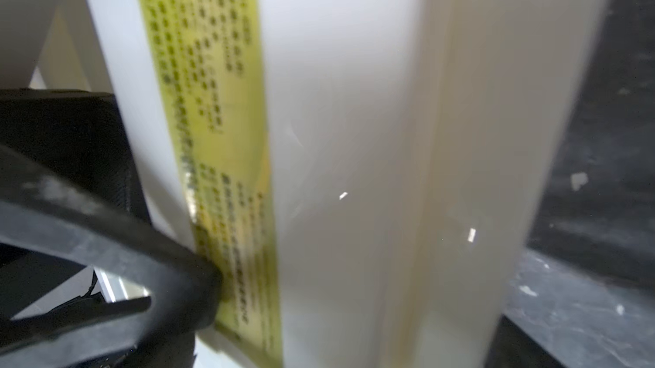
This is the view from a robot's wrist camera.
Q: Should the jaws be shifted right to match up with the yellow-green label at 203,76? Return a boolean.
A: false
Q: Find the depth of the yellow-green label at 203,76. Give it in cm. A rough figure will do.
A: ~6 cm
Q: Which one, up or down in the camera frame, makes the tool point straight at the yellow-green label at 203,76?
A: up
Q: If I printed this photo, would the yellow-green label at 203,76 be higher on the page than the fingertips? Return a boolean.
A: true
